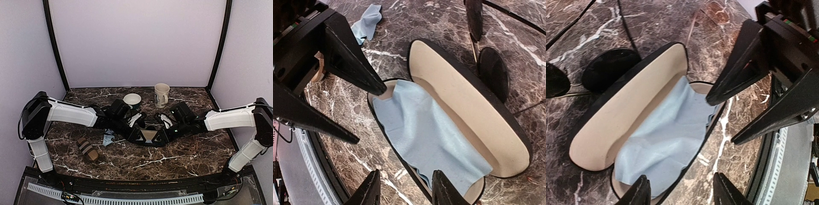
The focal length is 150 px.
Estimate how far from the lens point x=788, y=99 is.
0.073 metres

Estimate how far from the lens point x=669, y=12 is.
0.215 metres

Estimate how far from the lens the light blue cloth at pixel x=667, y=141 is.
0.128 metres

Estimate how far from the lens point x=768, y=84 is.
0.323 metres

Estimate how far from the lens point x=681, y=170 is.
0.112 metres

Estimate how far from the lens point x=764, y=154 is.
0.258 metres

Given 0.3 metres, is point x=730, y=178 nearer the camera than that?
yes

Distance of point x=788, y=99 relative to the light blue cloth at pixel x=667, y=141?
0.102 metres

